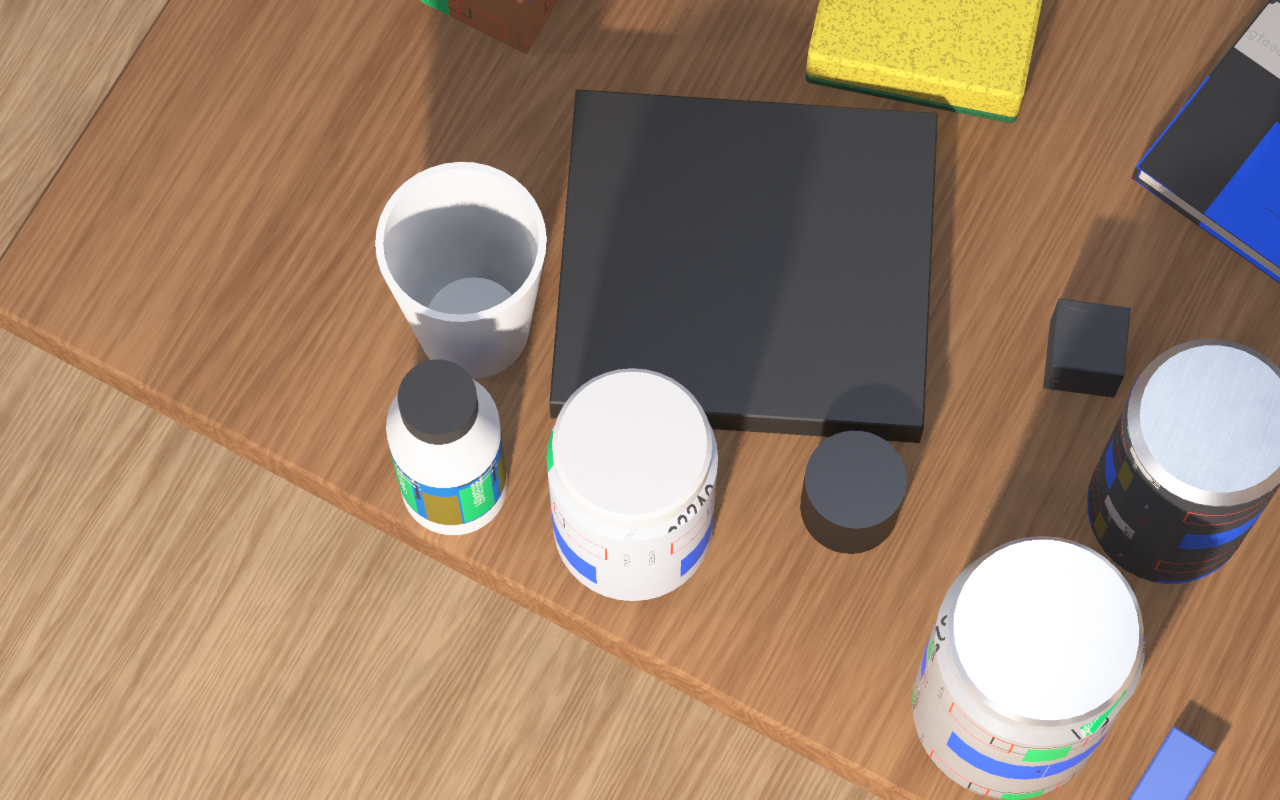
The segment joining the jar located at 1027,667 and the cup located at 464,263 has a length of 0.31 m.
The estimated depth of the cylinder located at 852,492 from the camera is 1.26 m.
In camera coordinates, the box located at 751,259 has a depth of 1.31 m.
